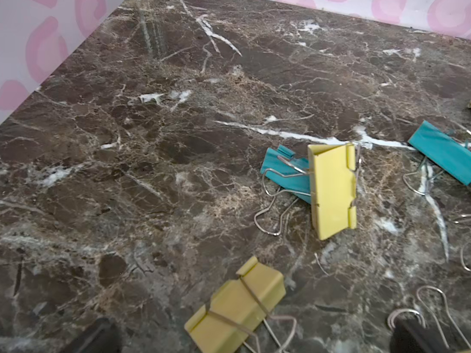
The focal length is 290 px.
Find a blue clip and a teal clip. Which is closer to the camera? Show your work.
Blue clip: pixel (297, 184), depth ≈ 19.8 cm
Teal clip: pixel (437, 146), depth ≈ 22.2 cm
Compare the depths: 19.8 < 22.2
Answer: blue clip
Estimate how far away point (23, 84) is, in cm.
27.9
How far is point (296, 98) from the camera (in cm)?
25.9
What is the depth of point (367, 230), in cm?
19.0
